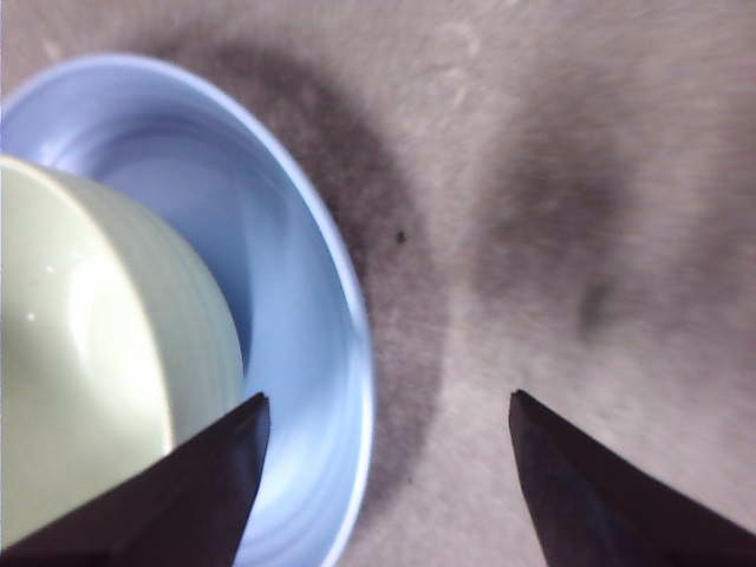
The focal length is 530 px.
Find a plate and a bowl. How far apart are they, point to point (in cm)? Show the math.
Plate: pixel (295, 271), depth ≈ 17.3 cm
Bowl: pixel (95, 354), depth ≈ 21.2 cm
Gap in the image plane ≈ 9.2 cm
Depth gap = 21.2 − 17.3 = 3.9 cm
Straight-line distance = √(gap in the image plane² + depth gap²) = √(9.2² + 3.9²) = 10.0 cm
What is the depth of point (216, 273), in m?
0.189
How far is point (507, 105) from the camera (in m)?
0.144
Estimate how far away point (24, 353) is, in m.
0.208
